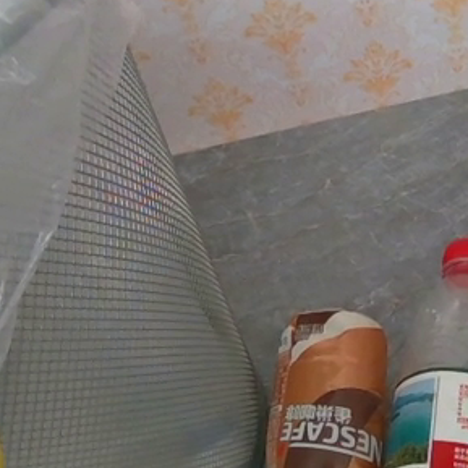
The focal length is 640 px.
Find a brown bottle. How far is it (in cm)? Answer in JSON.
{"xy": [329, 442], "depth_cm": 29.3}
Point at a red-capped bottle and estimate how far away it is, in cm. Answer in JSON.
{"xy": [459, 454], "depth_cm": 26.9}
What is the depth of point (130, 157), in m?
0.226
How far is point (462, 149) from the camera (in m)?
0.509
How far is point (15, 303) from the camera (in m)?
0.171
